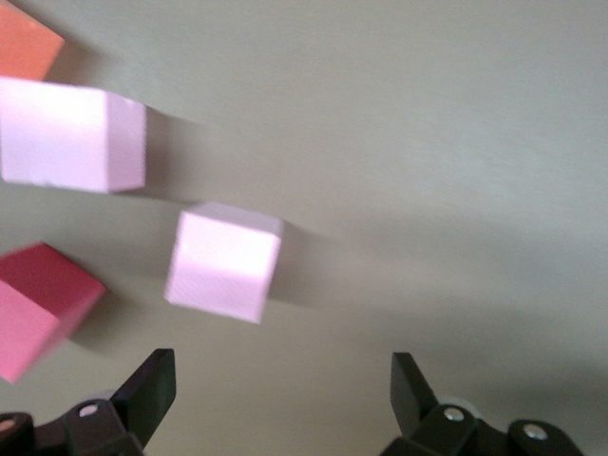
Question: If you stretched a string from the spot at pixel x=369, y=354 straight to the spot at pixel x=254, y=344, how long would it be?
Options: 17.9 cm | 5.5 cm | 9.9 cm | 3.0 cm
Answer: 9.9 cm

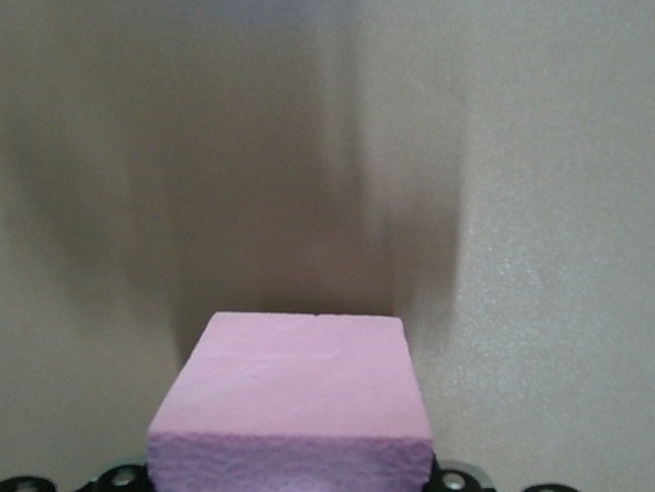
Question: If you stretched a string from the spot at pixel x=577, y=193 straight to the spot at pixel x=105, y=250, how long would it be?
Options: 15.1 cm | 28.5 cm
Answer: 15.1 cm

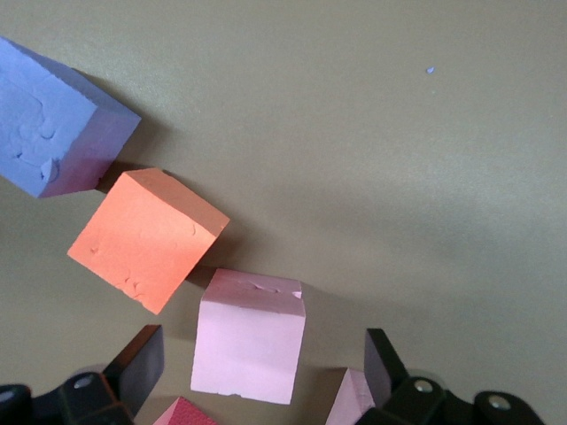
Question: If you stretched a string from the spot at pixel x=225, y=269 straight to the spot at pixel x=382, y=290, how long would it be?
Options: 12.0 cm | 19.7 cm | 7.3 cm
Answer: 12.0 cm

